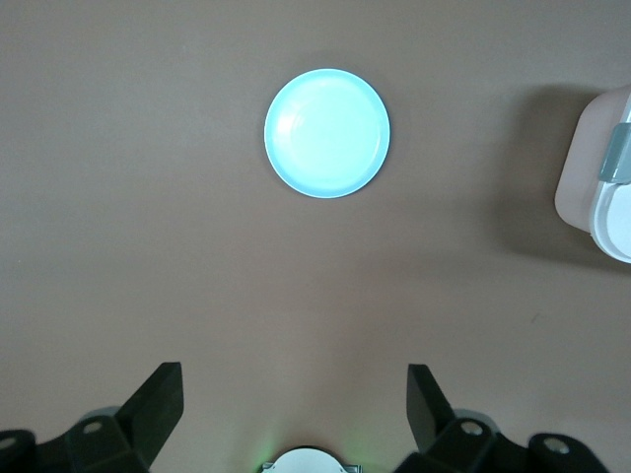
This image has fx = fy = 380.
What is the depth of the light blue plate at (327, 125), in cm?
54.9
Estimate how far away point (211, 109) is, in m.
0.582
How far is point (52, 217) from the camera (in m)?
0.636
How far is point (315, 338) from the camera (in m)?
0.660
